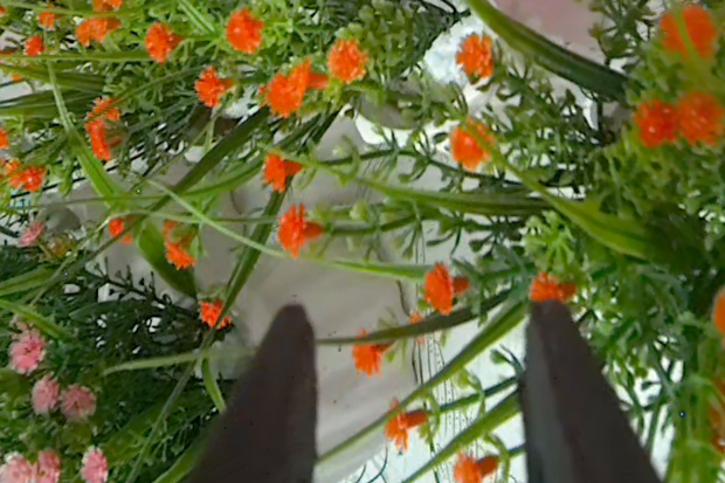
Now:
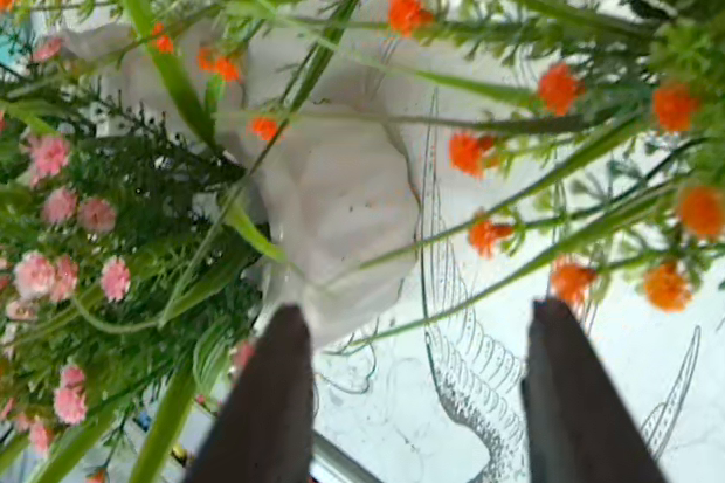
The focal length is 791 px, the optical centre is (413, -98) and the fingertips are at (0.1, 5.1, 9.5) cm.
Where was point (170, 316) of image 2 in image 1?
out of view
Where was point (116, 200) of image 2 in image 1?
[95, 385]
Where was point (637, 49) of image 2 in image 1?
[525, 228]
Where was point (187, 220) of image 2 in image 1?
[176, 382]
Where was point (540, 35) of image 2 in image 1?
[440, 217]
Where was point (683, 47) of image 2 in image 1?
[551, 238]
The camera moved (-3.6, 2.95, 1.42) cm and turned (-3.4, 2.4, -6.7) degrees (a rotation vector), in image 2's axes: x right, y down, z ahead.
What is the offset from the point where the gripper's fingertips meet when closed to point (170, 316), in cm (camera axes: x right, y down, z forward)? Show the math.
Same point in image 1: out of view, so can't triangulate
Estimated depth ≈ 23.3 cm
Right of the camera ≈ -7.2 cm
Down from the camera ≈ 11.4 cm
From the fingertips = (right, down, depth) - fingertips = (-7.2, 11.4, 23.3) - (0.1, 5.1, 9.5) = (-7.3, 6.3, 13.8) cm
Between the fingers? no
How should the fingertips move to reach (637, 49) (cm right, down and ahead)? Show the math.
Same point in image 1: (525, 228)
Lens distortion: small
With the camera's turn undone = (525, 228) rotated by (3.4, -2.4, 6.7) degrees = (454, 182)
Disparity in x = 454 - 637 = -183 px
Pixels from centre = 454 - 413 = 41 px
Depth = (focal length × move right - pixels from centre × move ahead) / disparity = (791 × (-3.6) - 41 × 1.42) / (-183) = (-2847.6 - 58.22) / (-183) = -2905.82 / (-183) = 15.9 cm
Right of the camera ≈ 4.5 cm
Down from the camera ≈ 2.8 cm
From the fingertips = (right, down, depth) - fingertips = (4.5, 2.8, 15.9) - (0.1, 5.1, 9.5) = (4.4, -2.3, 6.4) cm
Between the fingers? no
